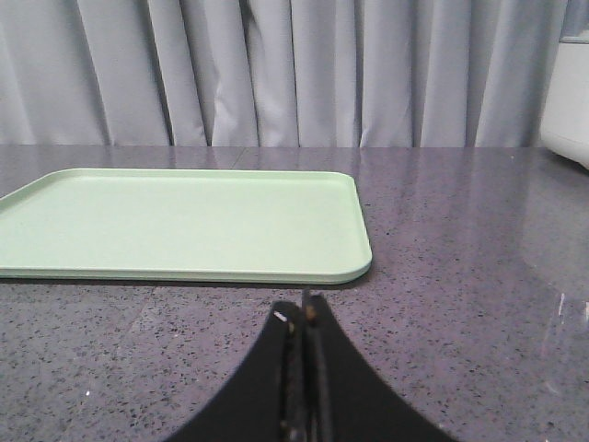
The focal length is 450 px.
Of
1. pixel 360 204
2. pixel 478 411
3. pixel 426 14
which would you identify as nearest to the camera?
pixel 478 411

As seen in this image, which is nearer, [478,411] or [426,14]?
[478,411]

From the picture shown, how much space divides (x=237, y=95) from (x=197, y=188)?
267mm

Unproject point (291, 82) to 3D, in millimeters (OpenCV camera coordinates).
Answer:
(-1, -209, 741)

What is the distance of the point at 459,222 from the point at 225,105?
456 mm

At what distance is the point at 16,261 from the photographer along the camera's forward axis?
0.368m

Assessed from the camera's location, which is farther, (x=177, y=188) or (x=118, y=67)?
(x=118, y=67)

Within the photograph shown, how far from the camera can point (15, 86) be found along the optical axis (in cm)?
76.1

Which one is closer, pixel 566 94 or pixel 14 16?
pixel 566 94

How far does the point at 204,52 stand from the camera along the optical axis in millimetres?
743

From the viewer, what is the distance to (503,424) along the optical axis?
0.714 feet

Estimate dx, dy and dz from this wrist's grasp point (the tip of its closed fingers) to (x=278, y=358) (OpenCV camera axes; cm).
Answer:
(-0.5, -0.5, -3.3)

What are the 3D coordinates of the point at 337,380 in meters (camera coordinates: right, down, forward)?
(0.008, 0.029, 0.076)

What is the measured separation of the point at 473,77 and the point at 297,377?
2.397 ft

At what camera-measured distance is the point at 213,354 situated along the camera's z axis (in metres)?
0.267

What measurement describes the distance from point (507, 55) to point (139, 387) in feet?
2.250

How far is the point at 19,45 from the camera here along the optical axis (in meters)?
0.735

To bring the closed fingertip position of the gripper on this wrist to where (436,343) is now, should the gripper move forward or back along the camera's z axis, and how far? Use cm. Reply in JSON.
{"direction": "forward", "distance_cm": 15.7}

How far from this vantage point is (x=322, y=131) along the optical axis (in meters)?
0.761

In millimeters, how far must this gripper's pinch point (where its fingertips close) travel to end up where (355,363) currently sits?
36

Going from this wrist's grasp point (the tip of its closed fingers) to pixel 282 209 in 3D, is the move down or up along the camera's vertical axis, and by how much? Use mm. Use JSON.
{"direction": "up", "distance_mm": 33}

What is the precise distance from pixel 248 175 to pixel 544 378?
1.327 ft

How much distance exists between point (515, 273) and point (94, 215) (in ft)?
1.283

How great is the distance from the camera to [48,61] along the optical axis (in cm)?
74.2

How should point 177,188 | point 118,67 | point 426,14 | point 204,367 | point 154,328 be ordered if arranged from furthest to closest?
point 118,67 → point 426,14 → point 177,188 → point 154,328 → point 204,367

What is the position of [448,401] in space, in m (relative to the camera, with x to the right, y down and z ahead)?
(0.080, 0.097, 0.232)

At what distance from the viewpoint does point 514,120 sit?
728mm
